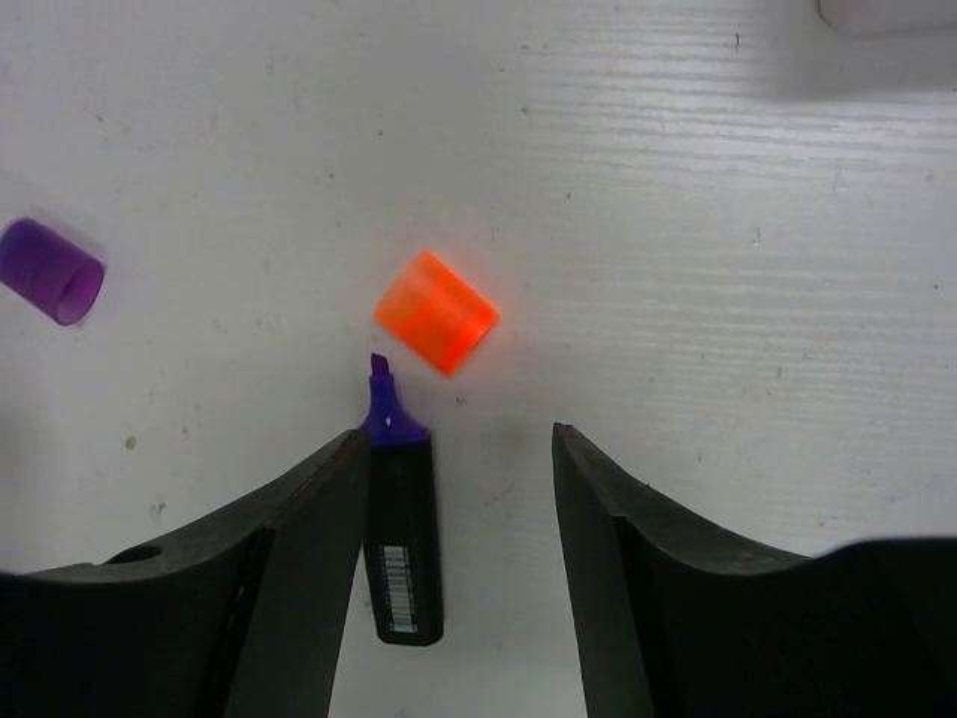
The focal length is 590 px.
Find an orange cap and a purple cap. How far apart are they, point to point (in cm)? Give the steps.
Orange cap: pixel (429, 307), depth ≈ 17.7 cm
Purple cap: pixel (48, 269), depth ≈ 19.8 cm
Offset in the image plane ≈ 13.2 cm
Depth offset = 19.8 - 17.7 = 2.1 cm
Total distance = sqrt(offset in the image plane^2 + depth offset^2) = sqrt(13.2^2 + 2.1^2) = 13.4 cm
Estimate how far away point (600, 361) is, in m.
0.182
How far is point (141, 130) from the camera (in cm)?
19.7
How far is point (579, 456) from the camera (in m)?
0.118
